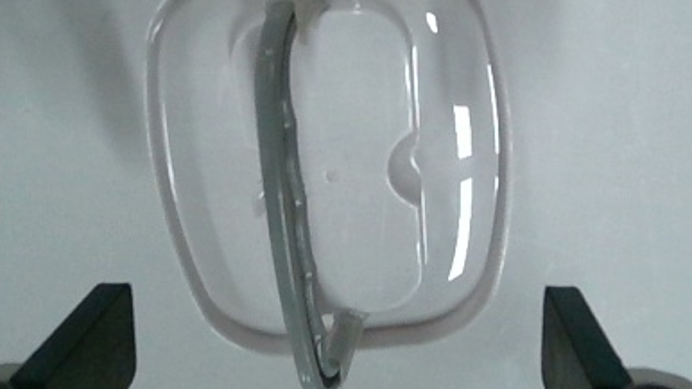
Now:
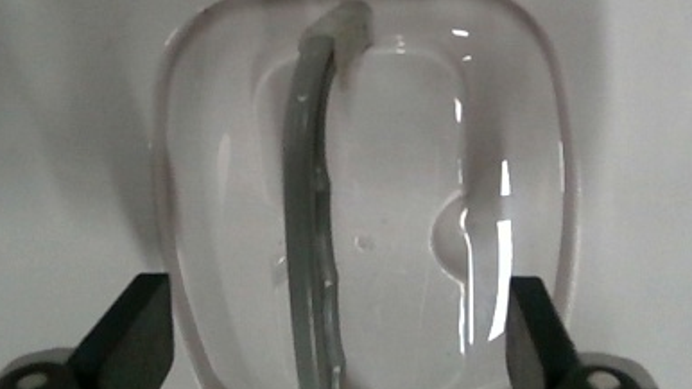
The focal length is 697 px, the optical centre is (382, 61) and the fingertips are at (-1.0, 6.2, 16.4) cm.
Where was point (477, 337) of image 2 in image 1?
[432, 257]
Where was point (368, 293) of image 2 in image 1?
[336, 218]
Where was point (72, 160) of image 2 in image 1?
[73, 100]
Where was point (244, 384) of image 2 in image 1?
[235, 305]
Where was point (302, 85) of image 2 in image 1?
[268, 42]
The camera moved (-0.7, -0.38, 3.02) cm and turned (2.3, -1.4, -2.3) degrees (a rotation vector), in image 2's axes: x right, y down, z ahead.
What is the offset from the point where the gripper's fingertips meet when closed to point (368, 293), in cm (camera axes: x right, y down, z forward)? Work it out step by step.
Match in image 1: (336, 218)
Lens distortion: small
Corrected for the turn = (336, 218) rotated by (-2.3, 1.4, 2.3) degrees = (346, 246)
Shift in y = 246 - 293 = -47 px
Pixels from centre = 246 - 61 = 185 px
Depth = (focal length * move down - pixels from centre * move ahead) / shift = (697 * (-0.38) - 185 * 3.02) / (-47) = (-264.86 - 558.7) / (-47) = -823.56 / (-47) = 17.5 cm
Right of the camera = (x - centre x) * depth / focal length = (368 - 382) * 17.5 / 697 = -0.4 cm
Down from the camera = (y - centre y) * depth / focal length = (293 - 61) * 17.5 / 697 = 5.8 cm
Offset = (right, down, depth) - fingertips = (-0.4, 5.8, 17.5) - (-1.0, 6.2, 16.4) = (0.6, -0.4, 1.1) cm
Between the fingers? maybe
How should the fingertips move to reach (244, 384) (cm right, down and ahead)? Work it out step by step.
Match in image 1: (235, 305)
Lens distortion: small
Corrected for the turn = (235, 305) rotated by (-2.3, 1.4, 2.3) degrees = (240, 330)
Shift in y = 330 - 384 = -54 px
Pixels from centre = 330 - 61 = 269 px
Depth = (focal length * move down - pixels from centre * move ahead) / shift = (697 * (-0.38) - 269 * 3.02) / (-54) = (-264.86 - 812.38) / (-54) = -1077.24 / (-54) = 19.9 cm
Right of the camera = (x - centre x) * depth / focal length = (244 - 382) * 19.9 / 697 = -3.9 cm
Down from the camera = (y - centre y) * depth / focal length = (384 - 61) * 19.9 / 697 = 9.2 cm
Offset = (right, down, depth) - fingertips = (-3.9, 9.2, 19.9) - (-1.0, 6.2, 16.4) = (-2.9, 3.0, 3.5) cm
Between the fingers? no
